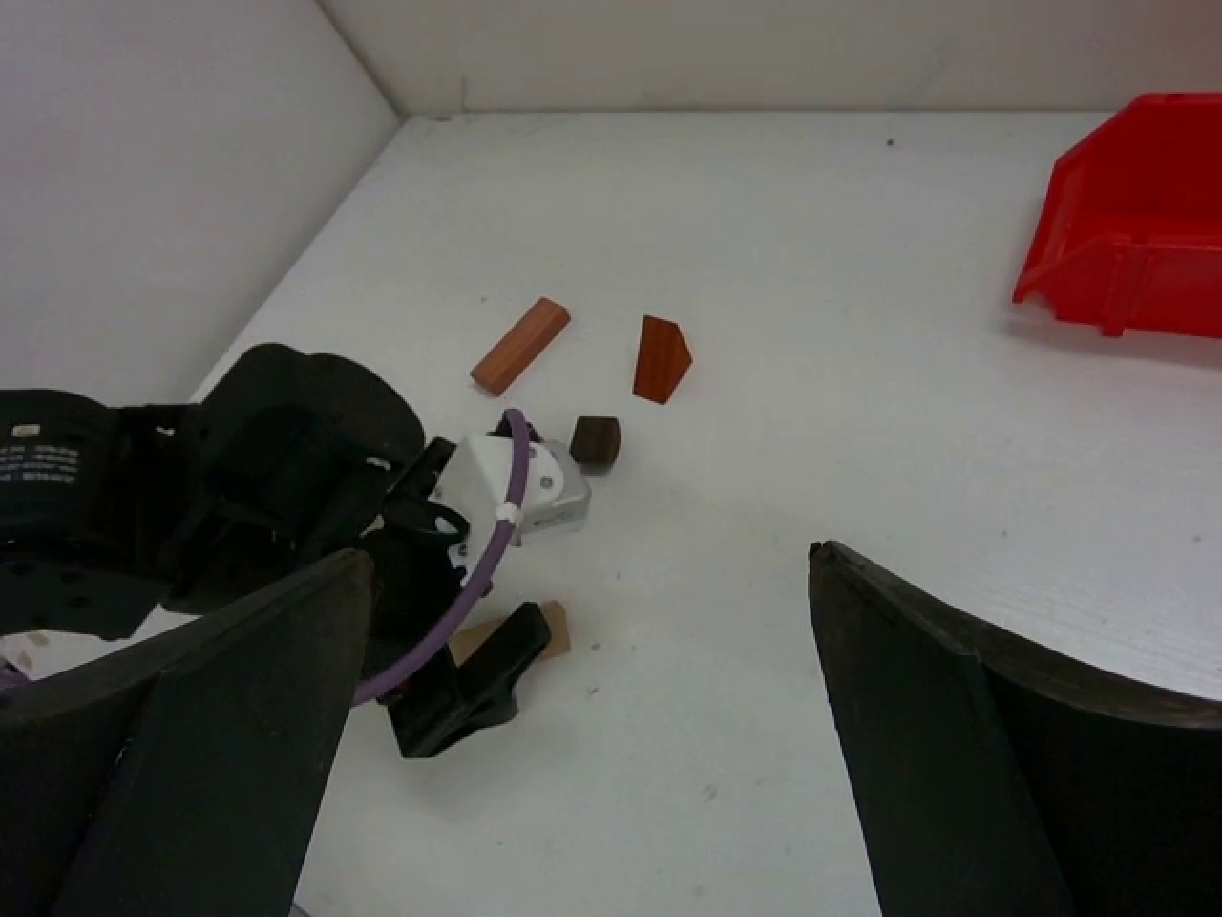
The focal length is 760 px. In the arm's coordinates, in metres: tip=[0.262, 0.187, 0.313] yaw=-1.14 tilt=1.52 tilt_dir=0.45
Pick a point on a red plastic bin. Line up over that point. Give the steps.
Red plastic bin: pixel (1127, 247)
Going straight down, the gripper lands at: (809, 833)
Gap right in the picture ≈ 0.217 m
Gap up in the picture ≈ 0.245 m
Picture right, in the arm's axes = (cos(yaw), sin(yaw)) = (cos(-1.14), sin(-1.14)) = (0.418, -0.909)
Picture up, in the arm's axes = (-sin(yaw), cos(yaw)) = (0.909, 0.418)
Move = gap right × picture right + gap up × picture up = 0.217 × (0.418, -0.909) + 0.245 × (0.909, 0.418) = (0.313, -0.095) m
Target = tip + move = (0.262, 0.187) + (0.313, -0.095) = (0.575, 0.092) m
Distance to move = √(0.313² + (-0.095)²) = 0.327 m
Already lined up (within 0.02 m)? 0.327 ≥ 0.02, so no
